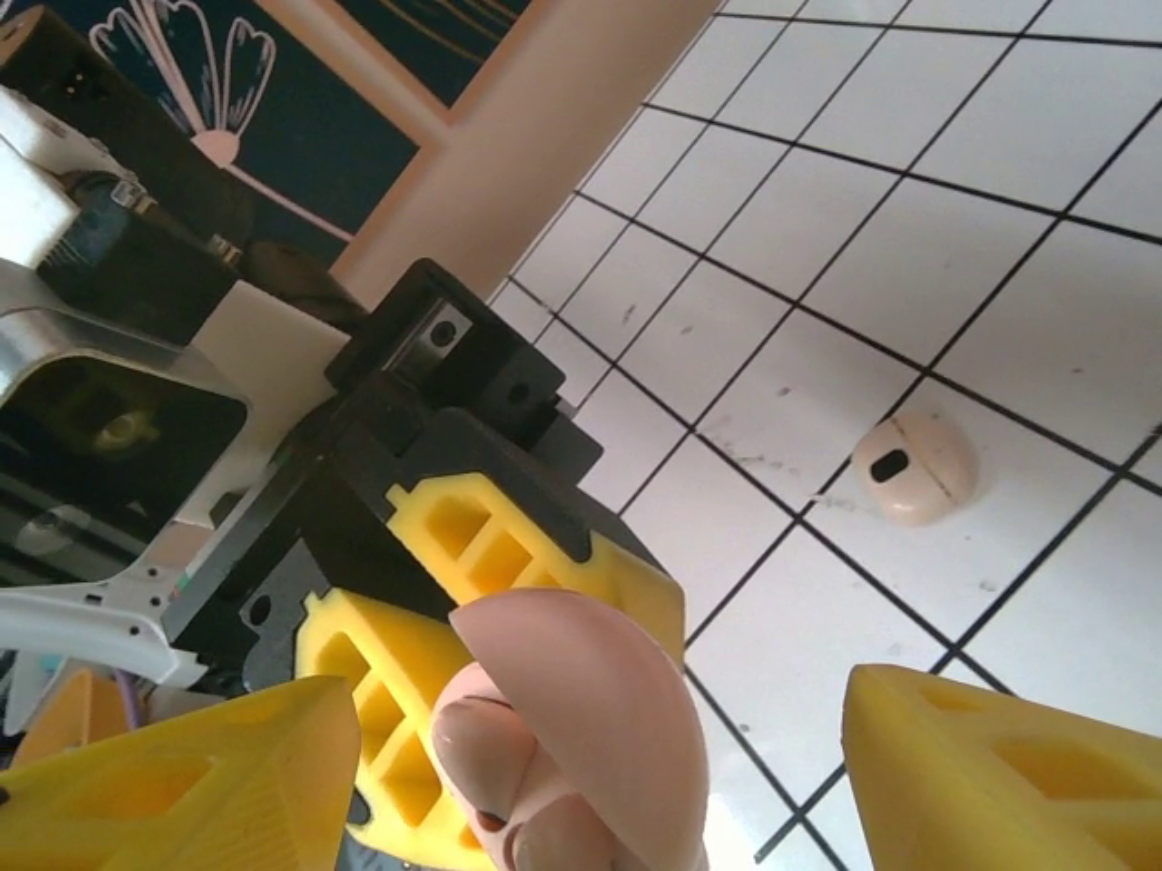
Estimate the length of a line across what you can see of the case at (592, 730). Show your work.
True size ≈ 3.5 cm
Opposite edges: (433, 730), (701, 730)
Apparent size = 701 - 433 = 268 px
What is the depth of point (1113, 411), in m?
0.304
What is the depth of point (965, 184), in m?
0.400
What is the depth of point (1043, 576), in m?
0.296
